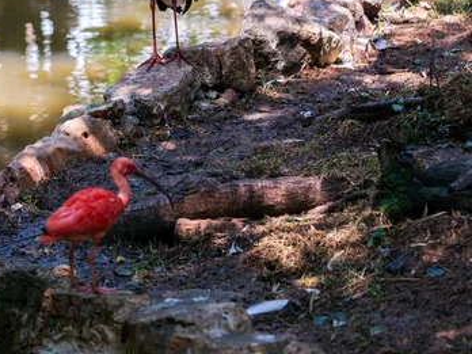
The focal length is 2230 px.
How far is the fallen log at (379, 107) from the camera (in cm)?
945.3
